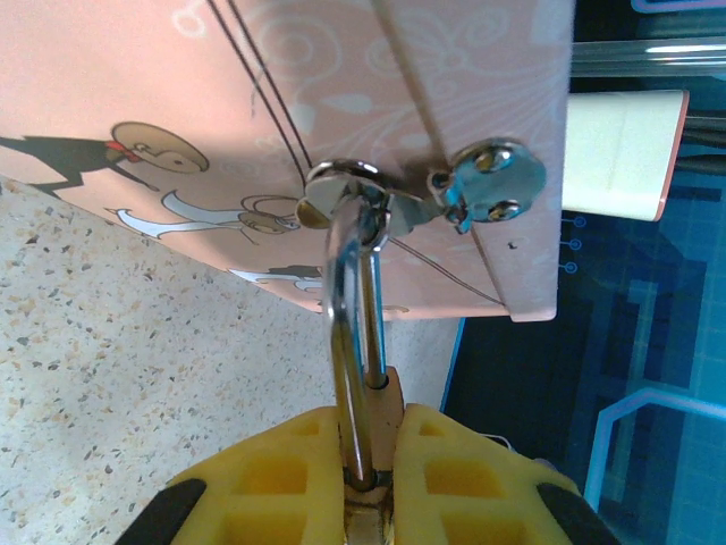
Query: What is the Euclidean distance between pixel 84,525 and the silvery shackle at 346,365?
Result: About 5.7 in.
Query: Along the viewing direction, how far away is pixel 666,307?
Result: About 23.5 in.
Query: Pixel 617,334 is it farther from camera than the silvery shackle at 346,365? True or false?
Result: True.
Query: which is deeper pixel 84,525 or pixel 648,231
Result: Pixel 648,231.
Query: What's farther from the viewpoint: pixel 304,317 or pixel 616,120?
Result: Pixel 616,120.
